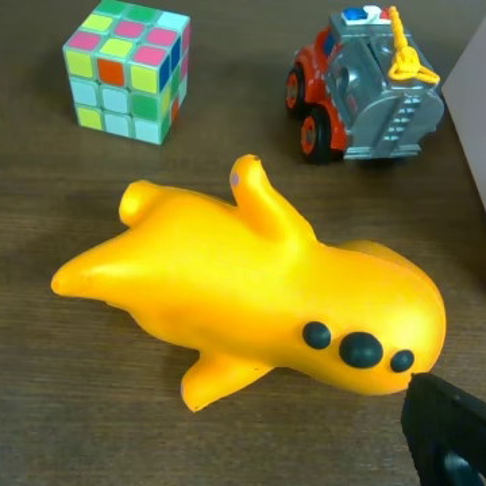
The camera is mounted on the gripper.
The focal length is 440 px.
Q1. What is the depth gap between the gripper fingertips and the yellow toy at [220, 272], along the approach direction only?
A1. ~65 mm

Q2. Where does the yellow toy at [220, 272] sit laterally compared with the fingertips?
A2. right by 8 mm

